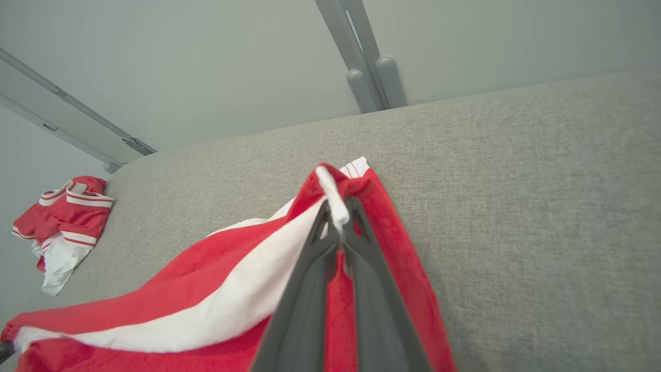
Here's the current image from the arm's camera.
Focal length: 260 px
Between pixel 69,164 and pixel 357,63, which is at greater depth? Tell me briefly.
Pixel 69,164 sits farther back.
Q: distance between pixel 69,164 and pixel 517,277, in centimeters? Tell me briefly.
Roughly 123.4 cm in a straight line.
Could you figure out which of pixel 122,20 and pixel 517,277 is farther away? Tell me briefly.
Pixel 122,20 is farther.
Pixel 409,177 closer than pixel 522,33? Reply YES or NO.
YES.
